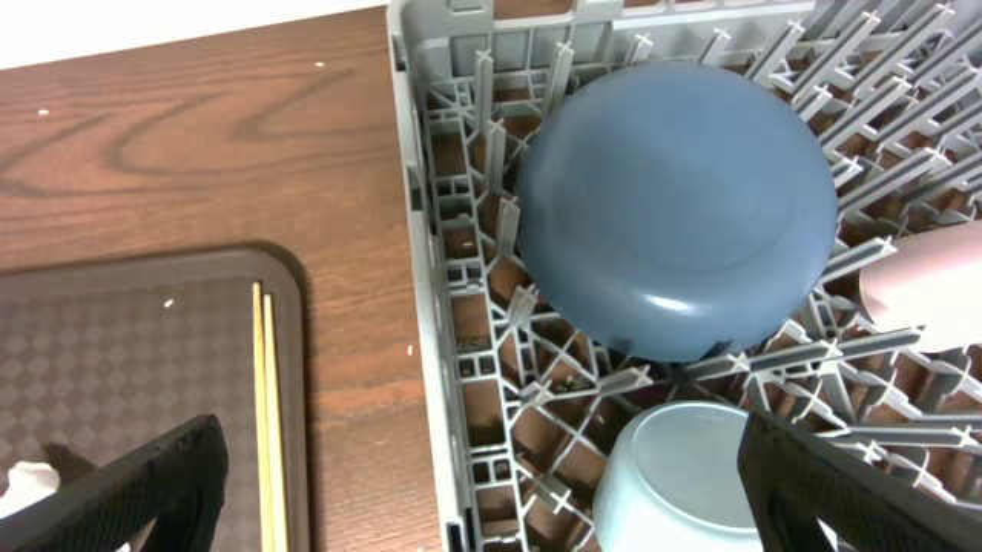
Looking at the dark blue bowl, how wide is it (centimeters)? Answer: 17.9 centimetres
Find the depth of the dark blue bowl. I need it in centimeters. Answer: 28.1 centimetres
